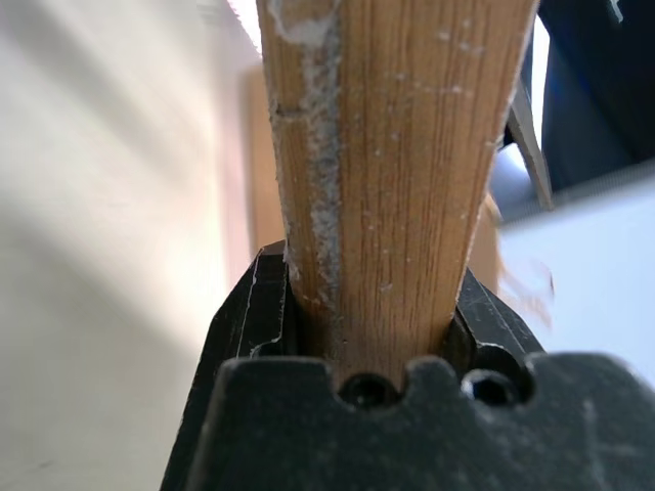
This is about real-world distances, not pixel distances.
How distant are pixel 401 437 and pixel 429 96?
0.05 meters

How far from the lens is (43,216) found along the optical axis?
0.619 feet

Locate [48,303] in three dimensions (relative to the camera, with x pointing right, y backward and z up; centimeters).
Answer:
(-12.0, -17.5, -2.5)

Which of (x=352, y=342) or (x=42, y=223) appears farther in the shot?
(x=42, y=223)

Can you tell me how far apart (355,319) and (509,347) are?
0.02m

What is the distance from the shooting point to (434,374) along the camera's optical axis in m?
0.06

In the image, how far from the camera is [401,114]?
0.06m

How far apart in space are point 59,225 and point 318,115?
18.5 centimetres

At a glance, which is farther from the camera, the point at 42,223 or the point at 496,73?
the point at 42,223

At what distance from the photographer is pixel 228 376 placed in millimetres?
59

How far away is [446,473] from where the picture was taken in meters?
0.05

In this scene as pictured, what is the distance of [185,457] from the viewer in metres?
0.06

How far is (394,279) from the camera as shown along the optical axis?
0.06 metres

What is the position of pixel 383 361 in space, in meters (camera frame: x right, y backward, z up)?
(0.011, -0.072, -0.021)

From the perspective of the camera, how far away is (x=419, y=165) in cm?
6.4

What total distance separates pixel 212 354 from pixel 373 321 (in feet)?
0.09

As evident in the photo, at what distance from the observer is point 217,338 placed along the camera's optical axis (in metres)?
0.07

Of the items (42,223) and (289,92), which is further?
(42,223)

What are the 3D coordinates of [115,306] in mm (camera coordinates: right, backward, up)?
(-108, -209, -32)

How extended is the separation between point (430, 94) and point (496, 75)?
0.01m
